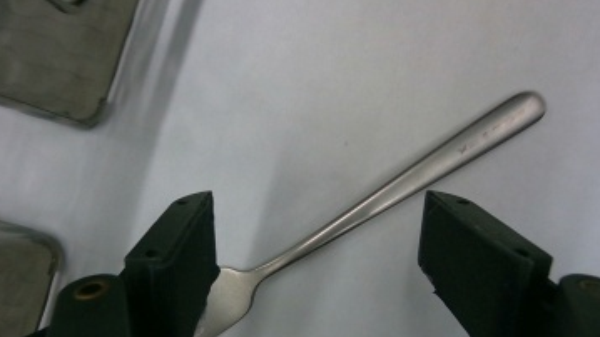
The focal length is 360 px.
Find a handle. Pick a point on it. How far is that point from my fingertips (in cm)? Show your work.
Where the fingertips would meet: pixel (319, 214), depth ≈ 11.4 cm
Handle: pixel (518, 112), depth ≈ 13.8 cm
Ahead = object depth − fingertip depth = 13.8 − 11.4 = 2.4 cm
Right of the fingertips ≈ 7.9 cm
Down from the fingertips ≈ -3.7 cm
Distance = √(ahead² + right² + down²) = √(2.4² + 7.9² + (-3.7)²) = 9.0 cm
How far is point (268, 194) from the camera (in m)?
0.144
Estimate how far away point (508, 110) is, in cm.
13.9
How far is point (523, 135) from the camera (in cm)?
13.9
